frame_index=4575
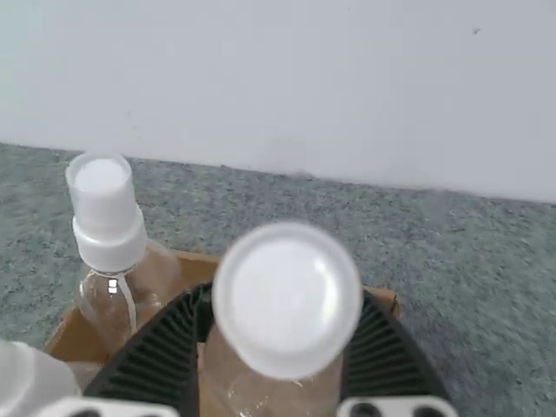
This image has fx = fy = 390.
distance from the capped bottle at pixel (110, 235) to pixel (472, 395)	8.7 in
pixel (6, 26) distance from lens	11.1 in
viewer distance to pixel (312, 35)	10.5 in
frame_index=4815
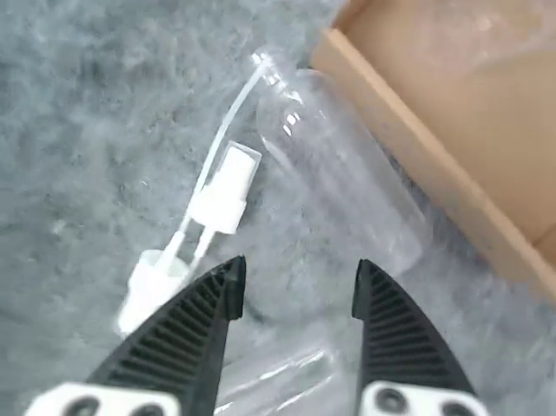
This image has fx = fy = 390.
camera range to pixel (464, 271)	8.8 in
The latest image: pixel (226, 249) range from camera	8.2 in
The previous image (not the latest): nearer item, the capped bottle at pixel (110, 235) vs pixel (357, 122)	The capped bottle at pixel (110, 235)
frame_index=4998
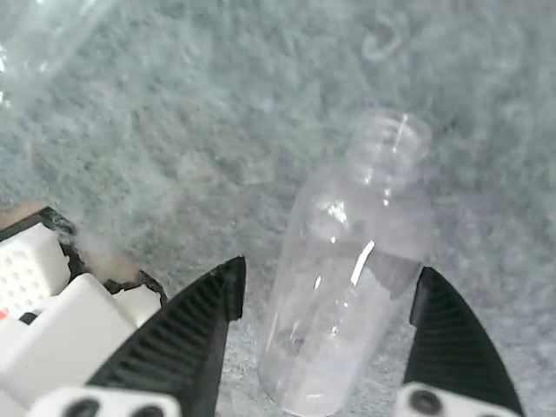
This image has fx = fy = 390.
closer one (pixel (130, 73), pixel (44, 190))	Pixel (130, 73)
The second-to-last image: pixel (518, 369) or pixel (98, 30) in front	Pixel (98, 30)
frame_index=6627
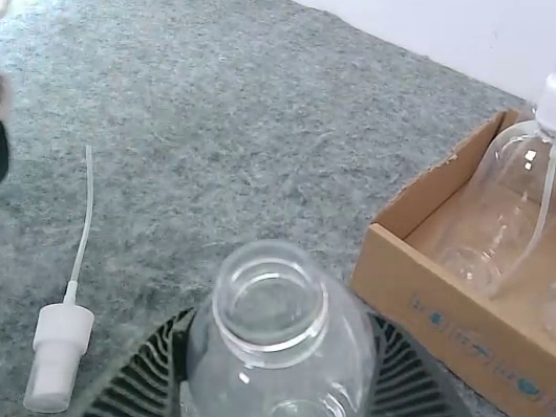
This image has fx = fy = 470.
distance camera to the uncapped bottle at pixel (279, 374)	4.2 in
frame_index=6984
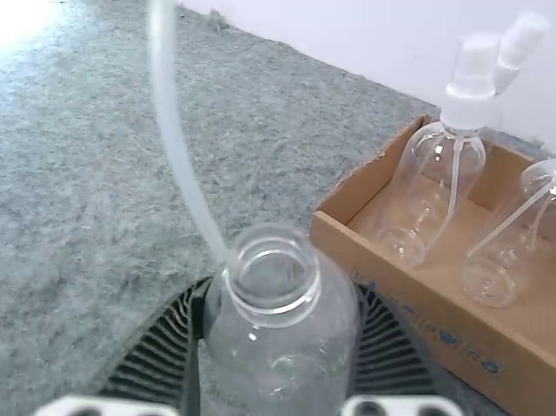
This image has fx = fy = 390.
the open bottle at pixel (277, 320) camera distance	4.4 in
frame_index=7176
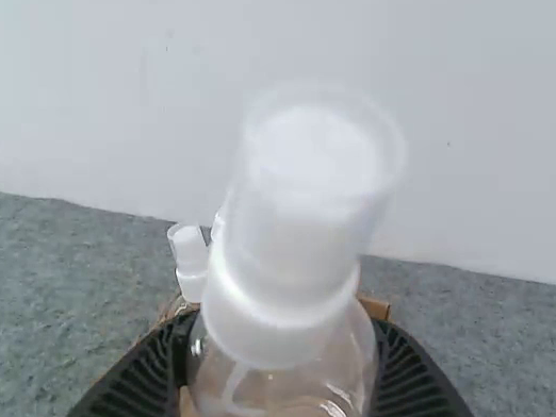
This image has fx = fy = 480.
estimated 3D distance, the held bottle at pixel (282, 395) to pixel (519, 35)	15.2 in
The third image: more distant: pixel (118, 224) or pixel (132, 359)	Pixel (118, 224)
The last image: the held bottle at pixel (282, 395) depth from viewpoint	4.2 in
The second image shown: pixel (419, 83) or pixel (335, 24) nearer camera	Pixel (335, 24)
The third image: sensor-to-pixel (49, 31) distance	5.4 in
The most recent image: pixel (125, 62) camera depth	18.3 in
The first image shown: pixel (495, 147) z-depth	12.4 in
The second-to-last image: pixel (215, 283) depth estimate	4.8 in
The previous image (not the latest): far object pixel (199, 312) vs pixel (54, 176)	Pixel (54, 176)
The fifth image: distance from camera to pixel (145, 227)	10.6 in
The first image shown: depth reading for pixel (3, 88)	12.8 in
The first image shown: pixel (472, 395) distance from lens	9.1 in
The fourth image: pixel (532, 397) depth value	7.8 in
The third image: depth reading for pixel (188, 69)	5.3 in
